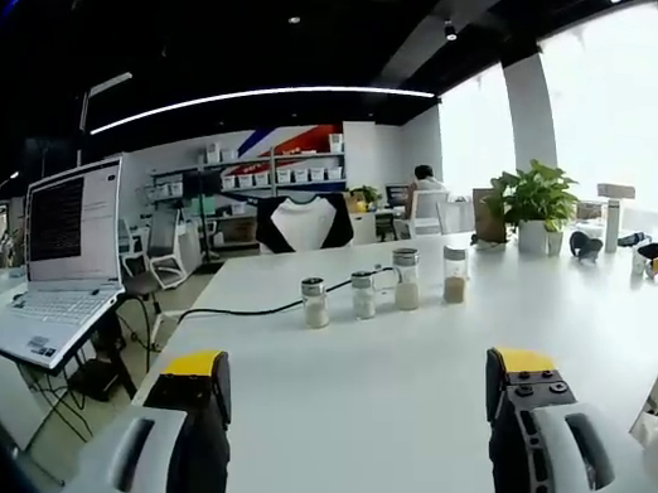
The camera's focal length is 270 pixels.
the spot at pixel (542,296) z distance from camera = 18 in
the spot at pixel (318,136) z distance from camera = 199 in
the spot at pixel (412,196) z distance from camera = 96 in
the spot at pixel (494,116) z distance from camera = 102 in
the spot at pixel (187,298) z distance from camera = 103 in
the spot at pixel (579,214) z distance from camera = 50 in
